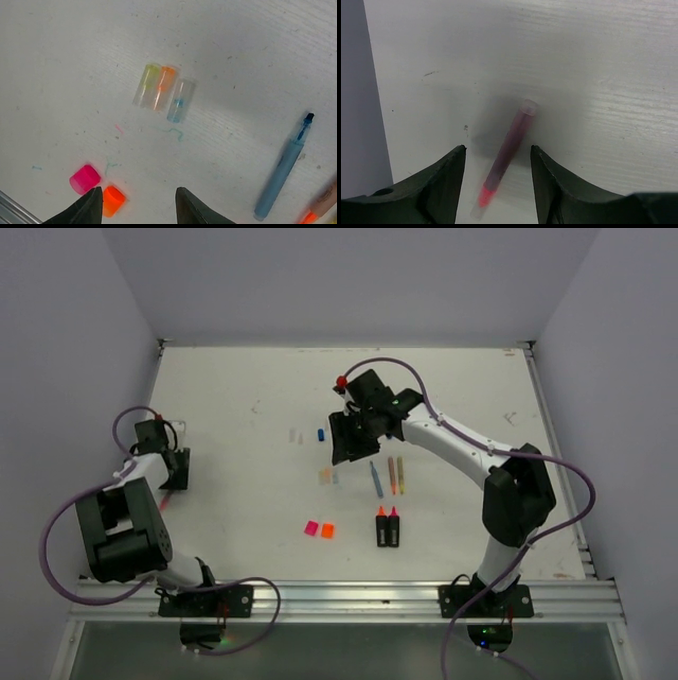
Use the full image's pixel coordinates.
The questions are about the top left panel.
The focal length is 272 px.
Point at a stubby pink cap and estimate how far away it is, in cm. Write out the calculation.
Location: (85, 179)
Endpoints: (73, 190), (96, 170)
Span in the image = √((96 − 73)² + (190 − 170)²) = 30 px
Actual span ≈ 3.5 cm
Distance from the camera = focal length × actual span / span in the image = 272 × 3.5 / 30 = 31.7 cm
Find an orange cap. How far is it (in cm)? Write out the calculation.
Location: (113, 200)
Endpoints: (114, 186), (114, 213)
Span in the image = 213 − 186 = 27 px
Actual span ≈ 3.2 cm
Distance from the camera = focal length × actual span / span in the image = 272 × 3.2 / 27 = 32.2 cm
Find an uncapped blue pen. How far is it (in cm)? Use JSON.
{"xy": [284, 168], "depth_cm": 22.0}
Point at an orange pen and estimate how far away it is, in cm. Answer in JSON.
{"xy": [328, 203], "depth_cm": 21.9}
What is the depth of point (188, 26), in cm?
22.0
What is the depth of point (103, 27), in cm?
24.8
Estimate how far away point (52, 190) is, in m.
0.35
